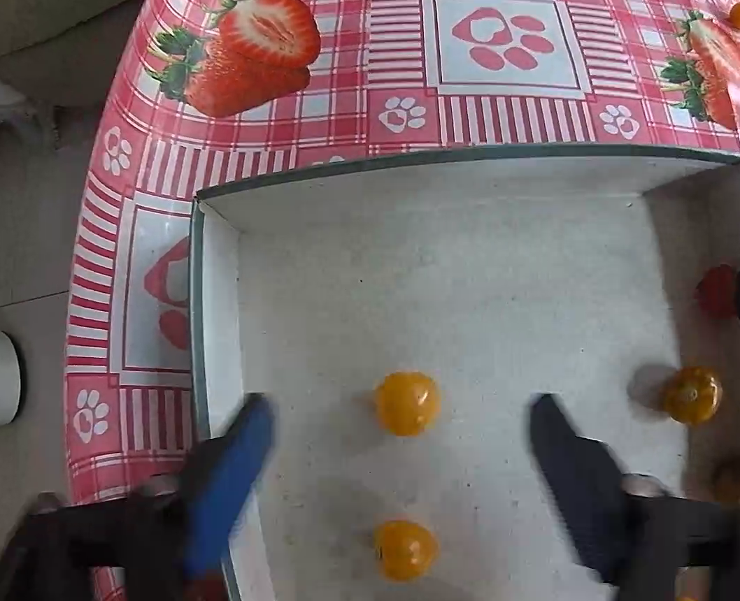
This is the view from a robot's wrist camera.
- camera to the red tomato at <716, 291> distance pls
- Depth: 132 mm.
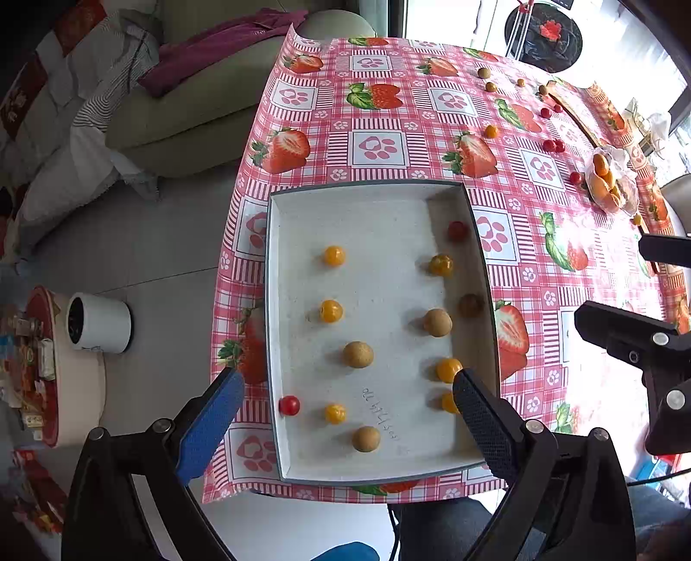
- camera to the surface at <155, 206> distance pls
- Depth: 977 mm.
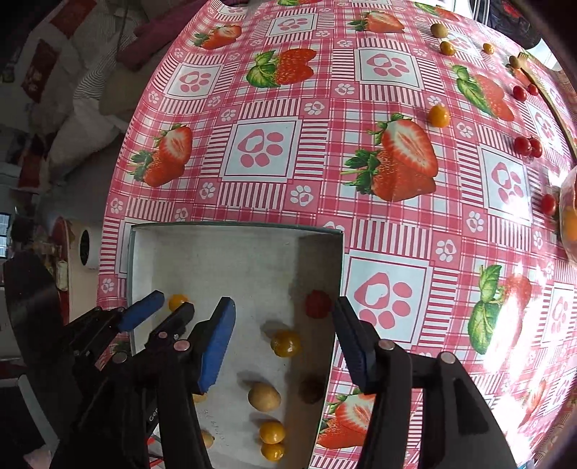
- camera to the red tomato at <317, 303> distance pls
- Depth: 161 mm.
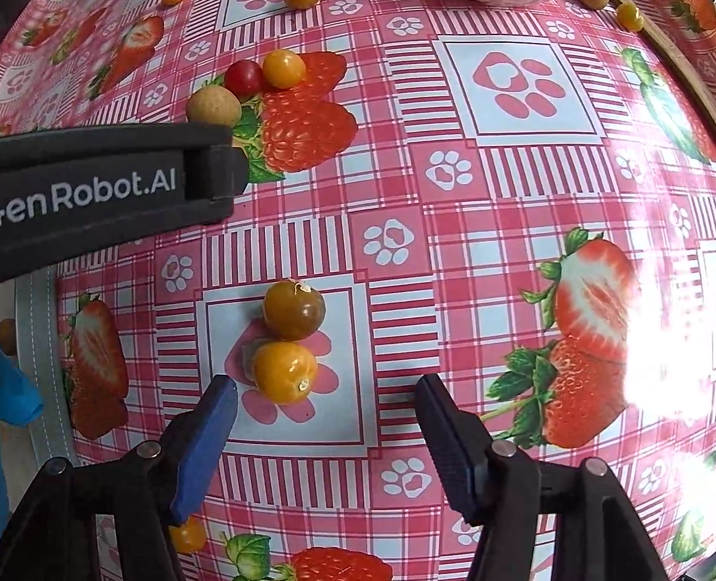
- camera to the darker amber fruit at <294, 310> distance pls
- Depth: 117 mm.
